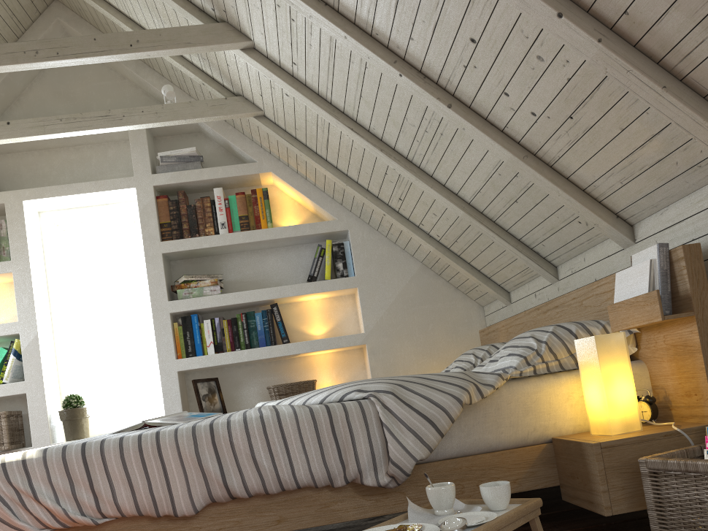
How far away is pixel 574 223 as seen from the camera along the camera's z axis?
2.20 m

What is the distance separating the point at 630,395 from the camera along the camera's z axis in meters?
1.57

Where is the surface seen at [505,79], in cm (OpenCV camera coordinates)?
(41, -49, 180)

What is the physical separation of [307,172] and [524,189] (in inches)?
63.1

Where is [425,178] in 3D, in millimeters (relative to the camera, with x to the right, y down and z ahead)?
(285, -339, 2609)

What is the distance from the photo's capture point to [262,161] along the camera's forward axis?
146 inches

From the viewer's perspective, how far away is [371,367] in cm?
351

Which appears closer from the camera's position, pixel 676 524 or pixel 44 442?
pixel 676 524

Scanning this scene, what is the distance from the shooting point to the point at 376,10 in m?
1.92

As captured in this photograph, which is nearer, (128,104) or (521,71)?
(521,71)

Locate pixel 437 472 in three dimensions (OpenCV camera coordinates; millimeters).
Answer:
(225, 556, 1670)

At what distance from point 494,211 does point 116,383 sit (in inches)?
97.4

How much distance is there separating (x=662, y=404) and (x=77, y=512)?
155 centimetres

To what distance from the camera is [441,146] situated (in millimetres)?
2351

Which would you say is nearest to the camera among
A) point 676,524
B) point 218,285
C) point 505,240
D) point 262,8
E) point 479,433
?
point 676,524

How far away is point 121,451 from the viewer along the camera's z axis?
61.7 inches

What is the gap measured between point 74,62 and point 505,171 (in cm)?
168

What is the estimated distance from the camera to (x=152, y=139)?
3872 millimetres

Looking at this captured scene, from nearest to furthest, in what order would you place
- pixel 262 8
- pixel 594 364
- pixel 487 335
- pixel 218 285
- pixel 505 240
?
1. pixel 594 364
2. pixel 262 8
3. pixel 505 240
4. pixel 487 335
5. pixel 218 285

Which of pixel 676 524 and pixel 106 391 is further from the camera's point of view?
pixel 106 391

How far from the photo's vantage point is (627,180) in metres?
1.82

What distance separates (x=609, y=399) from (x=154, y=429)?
1.22m

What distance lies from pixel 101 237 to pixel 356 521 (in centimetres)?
249
